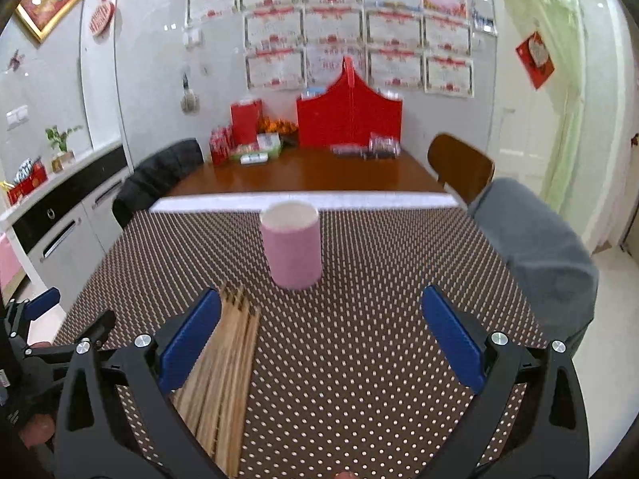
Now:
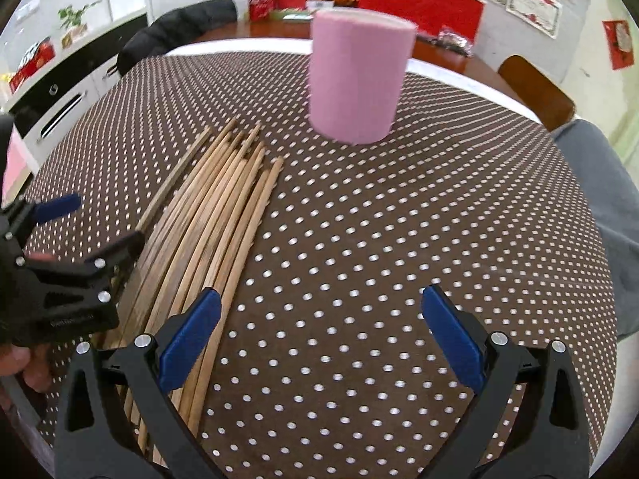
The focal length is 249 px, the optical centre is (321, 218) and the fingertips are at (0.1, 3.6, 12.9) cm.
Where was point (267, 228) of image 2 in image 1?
[260, 349]
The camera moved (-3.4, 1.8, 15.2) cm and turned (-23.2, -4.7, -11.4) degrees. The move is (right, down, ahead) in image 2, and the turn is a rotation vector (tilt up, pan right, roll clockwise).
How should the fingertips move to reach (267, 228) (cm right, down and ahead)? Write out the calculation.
Same point in image 1: (260, 349)
Lens distortion: too large to triangulate
Depth by eye ≈ 15.5 cm
Right of the camera = (x − centre x) × depth / focal length = (267 − 321) × 15.5 / 249 = -3.4 cm
Down from the camera = (y − centre y) × depth / focal length = (228 − 218) × 15.5 / 249 = 0.6 cm
From the fingertips = (right, down, depth) − fingertips = (-3.4, 0.6, 15.5) − (0.1, 3.6, 12.9) = (-3.5, -3.0, 2.6) cm
Would the fingertips close on that exact spot? no
